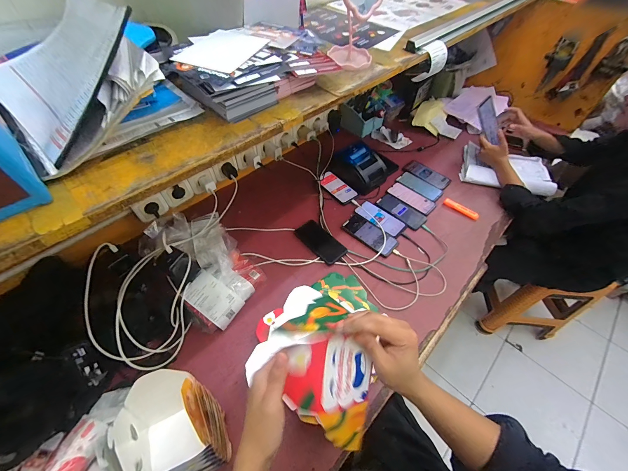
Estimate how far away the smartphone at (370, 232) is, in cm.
82.5
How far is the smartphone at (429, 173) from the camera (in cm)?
101.1
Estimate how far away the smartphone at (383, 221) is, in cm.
87.0
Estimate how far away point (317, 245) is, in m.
0.798
